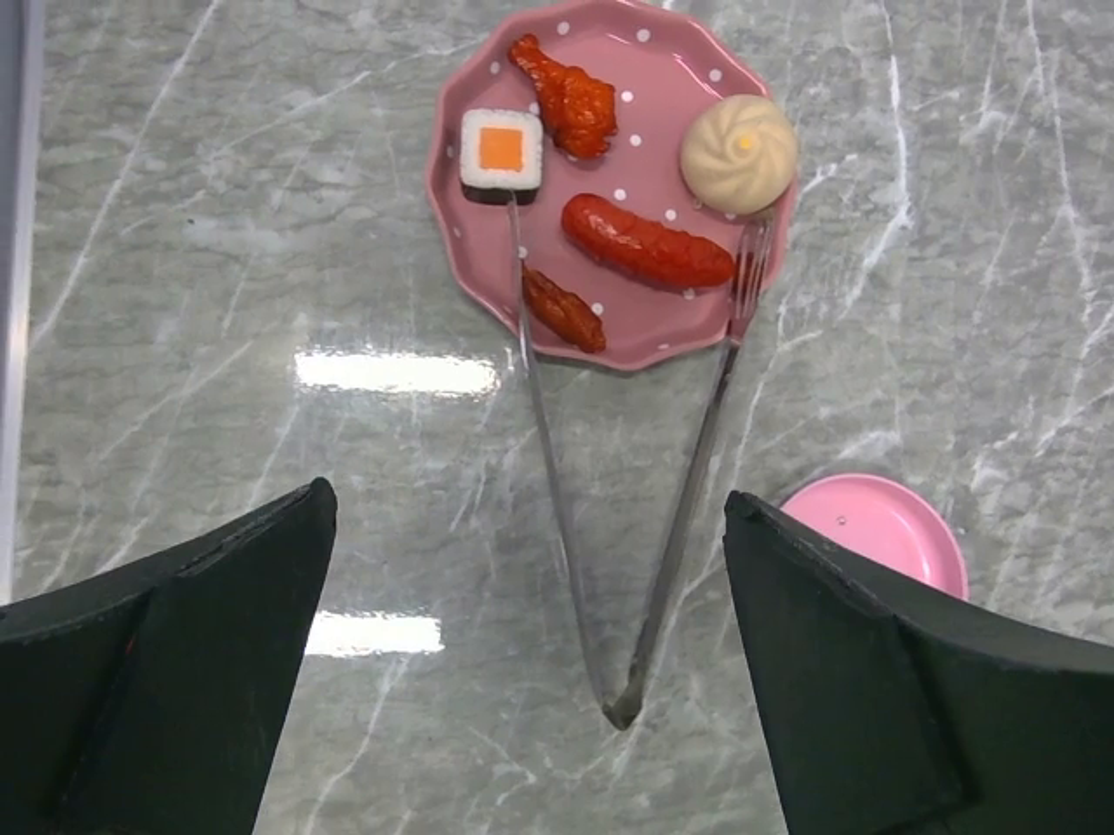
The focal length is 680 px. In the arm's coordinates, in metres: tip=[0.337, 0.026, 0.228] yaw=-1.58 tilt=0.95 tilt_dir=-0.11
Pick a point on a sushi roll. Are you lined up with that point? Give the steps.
Sushi roll: at (502, 155)
Where the gripper would land if lowered vertically: (484, 480)
Offset right in the picture ≈ 0.003 m
Offset up in the picture ≈ 0.161 m
Picture right, in the arm's axes = (cos(yaw), sin(yaw)) = (cos(-1.58), sin(-1.58)) = (-0.009, -1.000)
Picture up, in the arm's axes = (-sin(yaw), cos(yaw)) = (1.000, -0.009)
Move = offset right × picture right + offset up × picture up = 0.003 × (-0.009, -1.000) + 0.161 × (1.000, -0.009) = (0.161, -0.004) m
Target = tip + move = (0.337, 0.026) + (0.161, -0.004) = (0.498, 0.022) m
Length of the move = √(0.161² + (-0.004)²) = 0.161 m
Lined up (within 0.02 m)? 0.161 ≥ 0.02, so no
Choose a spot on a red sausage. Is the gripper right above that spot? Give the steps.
Red sausage: at (648, 244)
Where the gripper would land if lowered vertically: (484, 480)
Offset right in the picture ≈ 0.077 m
Offset up in the picture ≈ 0.120 m
Picture right, in the arm's axes = (cos(yaw), sin(yaw)) = (cos(-1.58), sin(-1.58)) = (-0.009, -1.000)
Picture up, in the arm's axes = (-sin(yaw), cos(yaw)) = (1.000, -0.009)
Move = offset right × picture right + offset up × picture up = 0.077 × (-0.009, -1.000) + 0.120 × (1.000, -0.009) = (0.119, -0.078) m
Target = tip + move = (0.337, 0.026) + (0.119, -0.078) = (0.456, -0.052) m
Length of the move = √(0.119² + (-0.078)²) = 0.142 m
Lined up (within 0.02 m)? 0.142 ≥ 0.02, so no
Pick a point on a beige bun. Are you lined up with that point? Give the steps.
Beige bun: at (740, 155)
Where the gripper would land if lowered vertically: (484, 480)
Offset right in the picture ≈ 0.120 m
Offset up in the picture ≈ 0.163 m
Picture right, in the arm's axes = (cos(yaw), sin(yaw)) = (cos(-1.58), sin(-1.58)) = (-0.009, -1.000)
Picture up, in the arm's axes = (-sin(yaw), cos(yaw)) = (1.000, -0.009)
Move = offset right × picture right + offset up × picture up = 0.120 × (-0.009, -1.000) + 0.163 × (1.000, -0.009) = (0.162, -0.121) m
Target = tip + move = (0.337, 0.026) + (0.162, -0.121) = (0.499, -0.095) m
Length of the move = √(0.162² + (-0.121)²) = 0.202 m
Lined up (within 0.02 m)? 0.202 ≥ 0.02, so no
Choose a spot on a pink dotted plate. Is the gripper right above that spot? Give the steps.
Pink dotted plate: at (474, 228)
Where the gripper would land if lowered vertically: (484, 480)
Offset right in the picture ≈ -0.009 m
Offset up in the picture ≈ 0.131 m
Picture right, in the arm's axes = (cos(yaw), sin(yaw)) = (cos(-1.58), sin(-1.58)) = (-0.009, -1.000)
Picture up, in the arm's axes = (-sin(yaw), cos(yaw)) = (1.000, -0.009)
Move = offset right × picture right + offset up × picture up = -0.009 × (-0.009, -1.000) + 0.131 × (1.000, -0.009) = (0.131, 0.008) m
Target = tip + move = (0.337, 0.026) + (0.131, 0.008) = (0.468, 0.034) m
Length of the move = √(0.131² + 0.008²) = 0.131 m
Lined up (within 0.02 m)? 0.131 ≥ 0.02, so no
